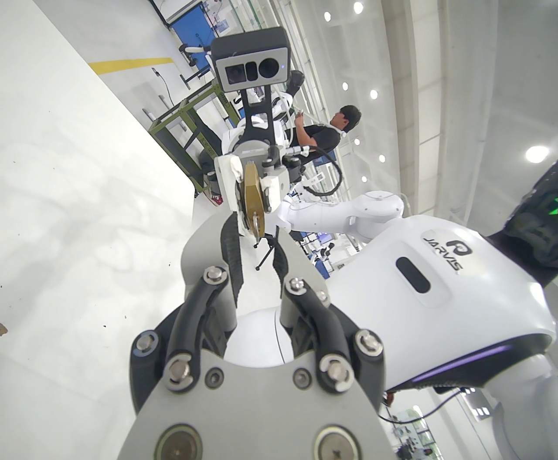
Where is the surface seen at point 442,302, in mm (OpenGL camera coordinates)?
(253, -99, -281)

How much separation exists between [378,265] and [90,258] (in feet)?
1.526

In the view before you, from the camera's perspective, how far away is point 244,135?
0.260m

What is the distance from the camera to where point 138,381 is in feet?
0.202

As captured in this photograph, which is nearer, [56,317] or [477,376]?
[56,317]

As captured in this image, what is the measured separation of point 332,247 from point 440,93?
3.628 metres

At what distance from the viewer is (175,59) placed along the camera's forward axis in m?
3.859

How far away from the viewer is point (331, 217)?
58.0 cm

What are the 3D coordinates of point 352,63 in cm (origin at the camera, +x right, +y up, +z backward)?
(182.6, 349.4, -411.7)

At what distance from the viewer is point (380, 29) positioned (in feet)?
10.369

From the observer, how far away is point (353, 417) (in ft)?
0.163

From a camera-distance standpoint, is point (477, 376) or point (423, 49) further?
point (423, 49)

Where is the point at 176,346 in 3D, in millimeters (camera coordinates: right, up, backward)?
(-27, -35, -63)

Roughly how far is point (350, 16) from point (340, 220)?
509.1cm

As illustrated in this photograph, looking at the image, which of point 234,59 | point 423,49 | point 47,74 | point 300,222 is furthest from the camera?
point 423,49

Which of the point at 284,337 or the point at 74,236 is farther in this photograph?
the point at 284,337

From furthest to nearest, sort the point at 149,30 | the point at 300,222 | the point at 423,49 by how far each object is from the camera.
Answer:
1. the point at 149,30
2. the point at 423,49
3. the point at 300,222

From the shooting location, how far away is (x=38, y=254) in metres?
0.223

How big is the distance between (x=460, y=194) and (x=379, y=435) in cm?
509.4

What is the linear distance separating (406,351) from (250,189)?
33.9 centimetres

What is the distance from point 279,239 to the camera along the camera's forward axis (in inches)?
4.62

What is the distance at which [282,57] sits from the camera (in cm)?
17.1

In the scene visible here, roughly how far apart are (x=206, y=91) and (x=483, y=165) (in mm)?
3930
